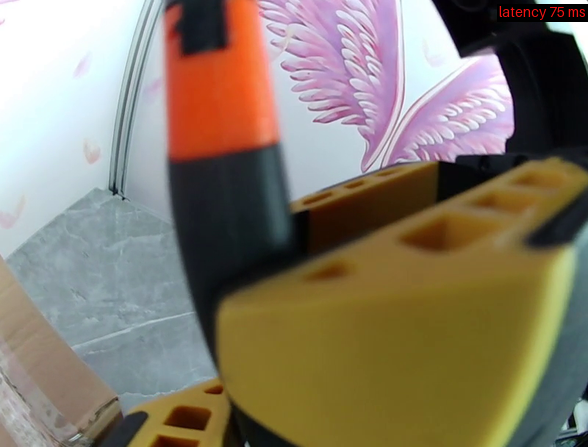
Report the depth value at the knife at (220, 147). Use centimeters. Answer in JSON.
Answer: {"value_cm": 3.6}
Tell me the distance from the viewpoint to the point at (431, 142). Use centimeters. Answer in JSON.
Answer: {"value_cm": 51.1}
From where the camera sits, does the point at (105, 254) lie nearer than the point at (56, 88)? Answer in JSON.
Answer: {"value": false}
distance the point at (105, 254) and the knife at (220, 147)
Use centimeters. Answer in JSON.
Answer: {"value_cm": 52.9}
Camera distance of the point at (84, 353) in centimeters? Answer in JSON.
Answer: {"value_cm": 31.7}
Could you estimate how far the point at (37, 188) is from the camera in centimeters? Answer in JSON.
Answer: {"value_cm": 39.3}
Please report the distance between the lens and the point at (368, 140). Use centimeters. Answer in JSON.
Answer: {"value_cm": 53.4}
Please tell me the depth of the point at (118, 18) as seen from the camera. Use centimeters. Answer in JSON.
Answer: {"value_cm": 38.7}
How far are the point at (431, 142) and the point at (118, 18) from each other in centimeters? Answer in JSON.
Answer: {"value_cm": 62.7}
